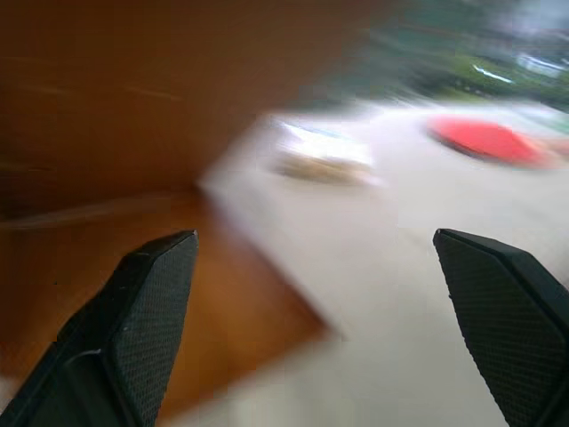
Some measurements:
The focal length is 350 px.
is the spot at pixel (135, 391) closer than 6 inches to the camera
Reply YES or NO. YES
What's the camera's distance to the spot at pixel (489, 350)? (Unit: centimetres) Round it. About 8 centimetres.
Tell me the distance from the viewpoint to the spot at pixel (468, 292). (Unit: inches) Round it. 3 inches from the camera.
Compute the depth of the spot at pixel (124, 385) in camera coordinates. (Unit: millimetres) That's 57 millimetres.
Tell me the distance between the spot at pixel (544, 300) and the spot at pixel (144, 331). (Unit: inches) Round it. Straight line: 3 inches.
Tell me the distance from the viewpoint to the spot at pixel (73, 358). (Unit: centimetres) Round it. Estimated at 5 centimetres.
